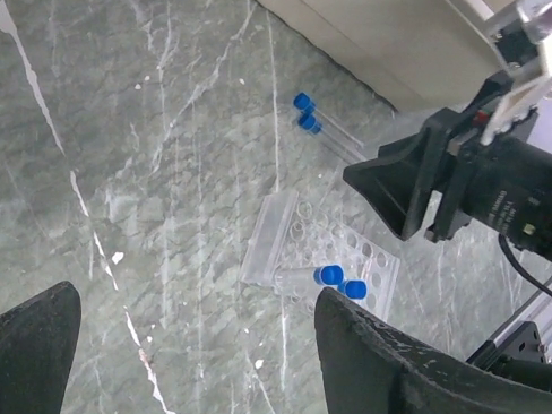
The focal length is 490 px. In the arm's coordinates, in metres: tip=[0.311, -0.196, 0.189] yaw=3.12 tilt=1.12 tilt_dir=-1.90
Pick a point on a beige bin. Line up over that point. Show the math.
Beige bin: pixel (388, 14)
Going straight down, the gripper lands at: (49, 298)
Gap right in the picture ≈ 0.209 m
Gap up in the picture ≈ 0.212 m
Picture right, in the arm's axes = (cos(yaw), sin(yaw)) = (cos(3.12), sin(3.12)) = (-1.000, 0.022)
Picture up, in the arm's axes = (-sin(yaw), cos(yaw)) = (-0.022, -1.000)
Move = gap right × picture right + gap up × picture up = 0.209 × (-1.000, 0.022) + 0.212 × (-0.022, -1.000) = (-0.214, -0.207) m
New position = tip + move = (0.311, -0.196) + (-0.214, -0.207) = (0.097, -0.403) m
Length of the move = √((-0.214)² + (-0.207)²) = 0.298 m
Already lined up (within 0.02 m)? 0.298 ≥ 0.02, so no
